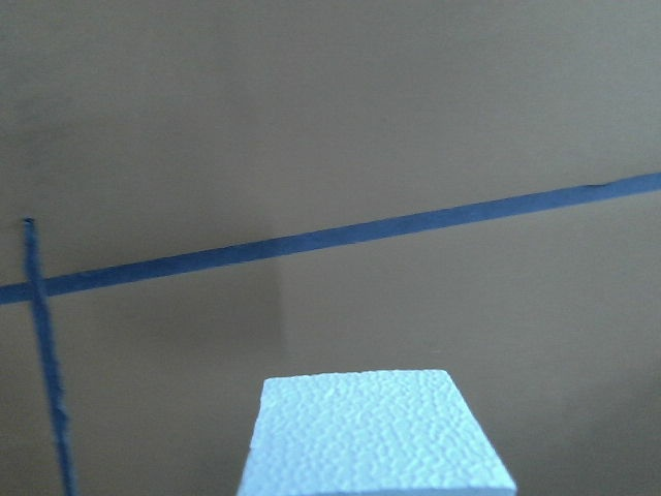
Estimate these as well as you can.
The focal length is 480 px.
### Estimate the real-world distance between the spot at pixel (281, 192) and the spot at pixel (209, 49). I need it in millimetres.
roughly 80 mm

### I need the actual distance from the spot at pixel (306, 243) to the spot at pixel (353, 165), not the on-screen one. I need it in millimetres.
roughly 48 mm

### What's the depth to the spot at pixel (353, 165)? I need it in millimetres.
roughly 251 mm

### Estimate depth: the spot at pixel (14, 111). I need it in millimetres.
roughly 240 mm

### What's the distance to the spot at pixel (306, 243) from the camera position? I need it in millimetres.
roughly 252 mm

